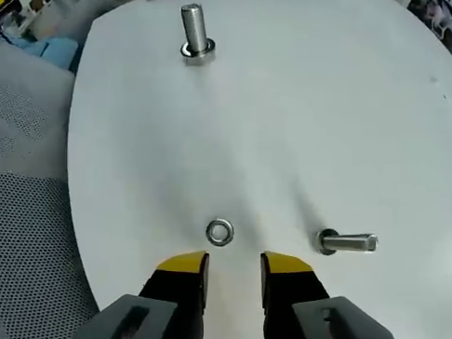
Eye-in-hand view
I'd like the distance from the camera to the small metal washer seen at <218, 222>. Use a full sentence. -> The camera depth at the small metal washer seen at <218, 222> is 13.4 centimeters.
How broad is the small metal washer seen at <218, 222>? Use a full sentence. -> The true width of the small metal washer seen at <218, 222> is 1.9 centimeters.
